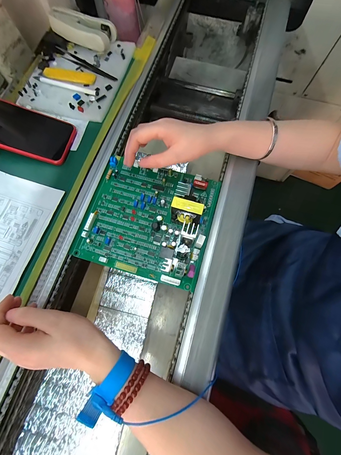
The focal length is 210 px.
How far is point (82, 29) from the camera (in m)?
0.377
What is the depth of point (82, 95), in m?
0.377
